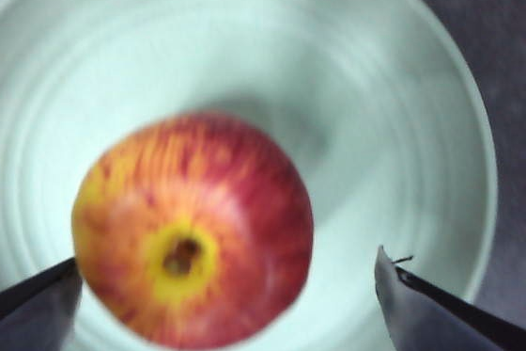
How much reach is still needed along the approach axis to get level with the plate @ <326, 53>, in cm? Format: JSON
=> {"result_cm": 5.1}
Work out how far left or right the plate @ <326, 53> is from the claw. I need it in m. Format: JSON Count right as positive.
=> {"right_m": 0.035}
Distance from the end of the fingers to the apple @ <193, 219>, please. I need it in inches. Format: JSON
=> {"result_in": 1.5}
